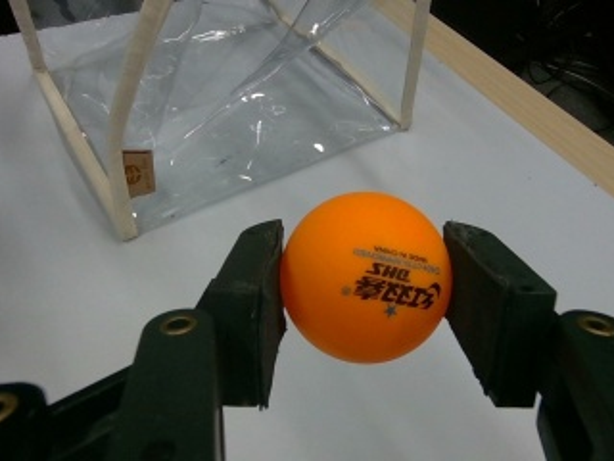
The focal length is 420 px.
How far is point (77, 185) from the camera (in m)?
0.293
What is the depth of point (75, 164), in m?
0.304
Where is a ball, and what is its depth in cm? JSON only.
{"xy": [365, 279], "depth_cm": 6.8}
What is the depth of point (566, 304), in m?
0.282
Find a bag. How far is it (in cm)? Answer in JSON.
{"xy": [240, 106], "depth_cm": 36.2}
